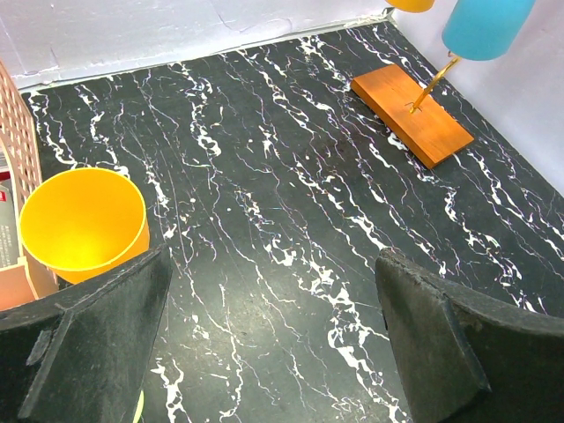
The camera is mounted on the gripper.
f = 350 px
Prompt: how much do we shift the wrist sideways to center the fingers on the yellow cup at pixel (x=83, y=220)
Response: Left by 16.8 cm.

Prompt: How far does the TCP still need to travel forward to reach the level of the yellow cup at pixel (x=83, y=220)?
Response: 10.6 cm.

